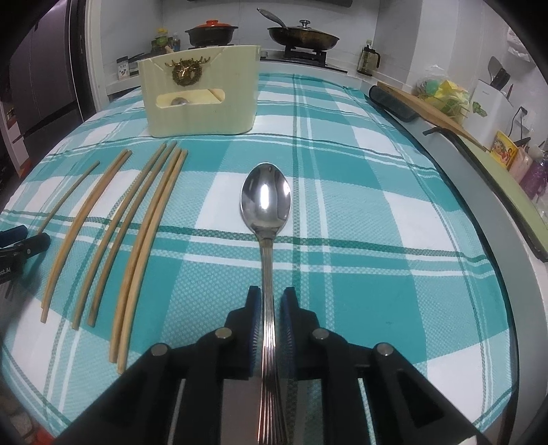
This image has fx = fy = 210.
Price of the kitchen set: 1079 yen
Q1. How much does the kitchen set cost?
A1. 1079 yen

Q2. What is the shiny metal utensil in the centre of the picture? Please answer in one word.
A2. Spoon

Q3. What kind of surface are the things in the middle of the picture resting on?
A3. They are on a table covered with a teal and white striped cloth.

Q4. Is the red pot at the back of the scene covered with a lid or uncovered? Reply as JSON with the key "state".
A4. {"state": "covered"}

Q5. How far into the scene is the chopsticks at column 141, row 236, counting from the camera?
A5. 136 millimetres

